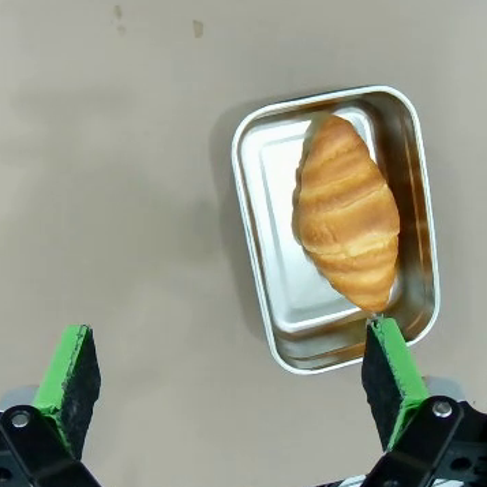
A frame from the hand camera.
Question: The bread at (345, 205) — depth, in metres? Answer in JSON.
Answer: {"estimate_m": 0.320}

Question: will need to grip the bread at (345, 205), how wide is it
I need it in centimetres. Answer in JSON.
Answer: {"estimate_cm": 7.2}

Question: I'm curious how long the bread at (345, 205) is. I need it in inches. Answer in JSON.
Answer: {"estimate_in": 4.5}

